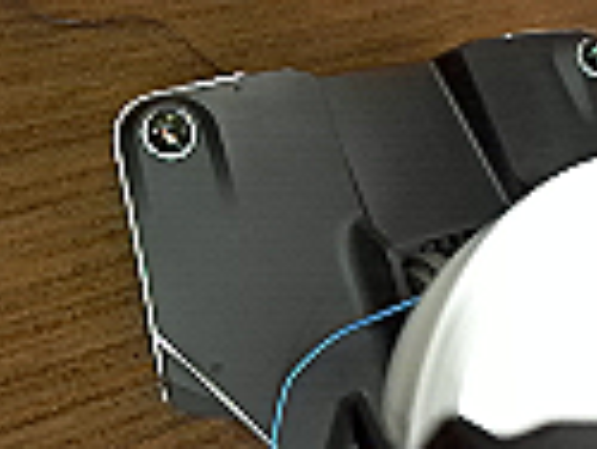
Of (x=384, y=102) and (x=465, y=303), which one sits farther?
(x=384, y=102)

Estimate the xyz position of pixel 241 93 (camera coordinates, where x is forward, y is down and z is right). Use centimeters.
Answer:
(47.1, -14.2, -6.2)

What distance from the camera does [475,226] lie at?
1.613 ft

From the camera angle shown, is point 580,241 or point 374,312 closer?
point 580,241

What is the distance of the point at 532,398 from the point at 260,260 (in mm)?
305

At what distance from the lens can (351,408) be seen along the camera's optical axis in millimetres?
115

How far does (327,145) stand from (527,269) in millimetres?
347

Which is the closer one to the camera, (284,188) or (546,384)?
(546,384)

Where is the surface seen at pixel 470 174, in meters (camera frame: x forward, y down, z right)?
(0.516, -0.061, 0.207)

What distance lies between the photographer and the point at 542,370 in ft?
0.447

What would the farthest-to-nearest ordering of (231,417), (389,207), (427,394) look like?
(389,207) > (231,417) > (427,394)

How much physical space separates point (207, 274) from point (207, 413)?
126 millimetres

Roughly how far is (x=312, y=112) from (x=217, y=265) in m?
0.197

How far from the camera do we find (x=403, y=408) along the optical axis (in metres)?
0.127

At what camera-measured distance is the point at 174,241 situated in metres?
0.414

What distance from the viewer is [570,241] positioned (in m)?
0.134

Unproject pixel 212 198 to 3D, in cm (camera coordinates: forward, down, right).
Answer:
(43.1, -2.6, -8.5)

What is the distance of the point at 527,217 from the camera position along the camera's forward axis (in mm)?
132

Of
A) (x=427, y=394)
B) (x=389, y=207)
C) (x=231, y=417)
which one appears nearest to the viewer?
(x=427, y=394)

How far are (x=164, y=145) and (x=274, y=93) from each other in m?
0.133

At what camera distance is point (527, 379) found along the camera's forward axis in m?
0.135

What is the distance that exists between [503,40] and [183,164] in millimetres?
429

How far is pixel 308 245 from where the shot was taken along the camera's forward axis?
0.428 metres
